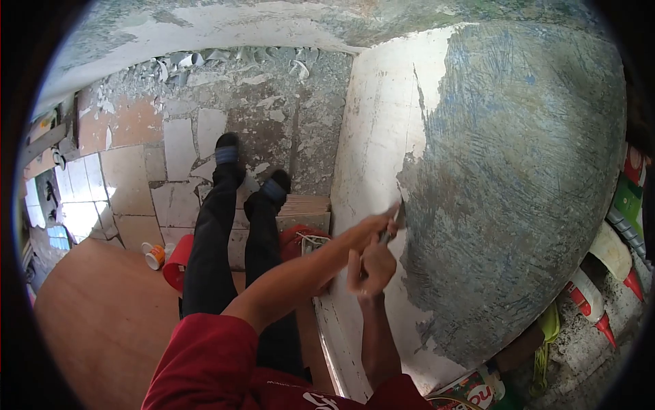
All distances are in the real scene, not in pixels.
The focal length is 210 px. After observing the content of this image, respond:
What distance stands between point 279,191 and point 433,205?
705 millimetres

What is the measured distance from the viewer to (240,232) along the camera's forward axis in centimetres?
101.4

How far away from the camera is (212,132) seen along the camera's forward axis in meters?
0.733

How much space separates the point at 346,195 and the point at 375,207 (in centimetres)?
23.2

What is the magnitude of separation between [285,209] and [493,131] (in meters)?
0.787

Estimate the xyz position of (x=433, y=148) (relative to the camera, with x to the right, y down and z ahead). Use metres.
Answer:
(0.174, -0.117, 0.347)

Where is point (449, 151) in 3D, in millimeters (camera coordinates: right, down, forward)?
(188, -104, 312)

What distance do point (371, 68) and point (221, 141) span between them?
648 millimetres

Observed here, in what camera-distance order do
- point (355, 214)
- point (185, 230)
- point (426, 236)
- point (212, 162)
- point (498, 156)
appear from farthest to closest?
point (185, 230) → point (212, 162) → point (355, 214) → point (426, 236) → point (498, 156)

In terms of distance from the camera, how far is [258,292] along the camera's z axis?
0.869ft

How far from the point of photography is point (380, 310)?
343mm

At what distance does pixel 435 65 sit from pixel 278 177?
78.3 cm

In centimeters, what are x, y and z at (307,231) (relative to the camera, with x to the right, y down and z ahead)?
(-12.8, 7.6, 83.2)

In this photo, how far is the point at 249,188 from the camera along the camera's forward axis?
910 millimetres

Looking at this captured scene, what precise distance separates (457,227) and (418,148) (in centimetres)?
18.0

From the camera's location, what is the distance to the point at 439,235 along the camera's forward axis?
0.340 meters

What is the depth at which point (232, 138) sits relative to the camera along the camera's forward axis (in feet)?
2.466

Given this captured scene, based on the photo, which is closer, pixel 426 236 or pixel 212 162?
pixel 426 236

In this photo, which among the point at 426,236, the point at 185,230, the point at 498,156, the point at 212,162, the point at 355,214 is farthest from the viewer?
the point at 185,230

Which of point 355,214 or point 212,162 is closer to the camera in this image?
point 355,214

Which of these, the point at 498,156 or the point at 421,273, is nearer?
the point at 498,156

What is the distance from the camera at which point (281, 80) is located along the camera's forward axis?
708mm

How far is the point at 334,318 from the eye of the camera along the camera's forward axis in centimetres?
86.2
